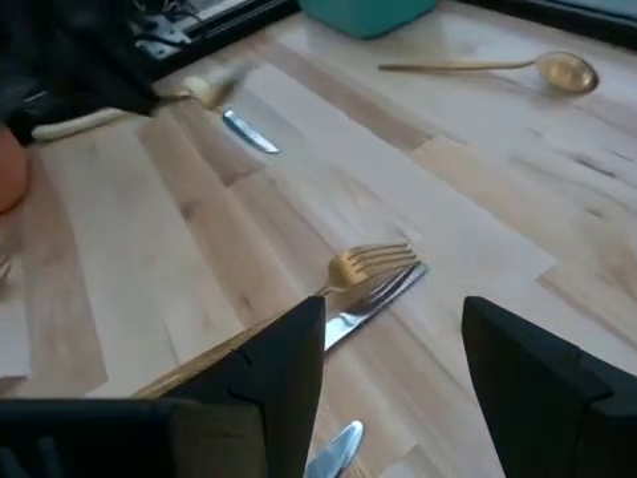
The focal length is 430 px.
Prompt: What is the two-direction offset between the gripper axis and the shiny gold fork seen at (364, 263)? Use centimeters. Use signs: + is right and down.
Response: -0.8, 5.1

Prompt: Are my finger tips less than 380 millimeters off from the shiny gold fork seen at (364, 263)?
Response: Yes.

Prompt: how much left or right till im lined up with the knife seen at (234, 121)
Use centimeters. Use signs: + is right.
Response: -14.2

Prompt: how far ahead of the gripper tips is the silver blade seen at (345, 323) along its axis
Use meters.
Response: 0.127

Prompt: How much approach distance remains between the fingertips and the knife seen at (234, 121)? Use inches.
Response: 14.5

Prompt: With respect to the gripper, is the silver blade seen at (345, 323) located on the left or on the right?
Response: left

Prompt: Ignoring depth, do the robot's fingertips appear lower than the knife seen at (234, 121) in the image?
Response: Yes.

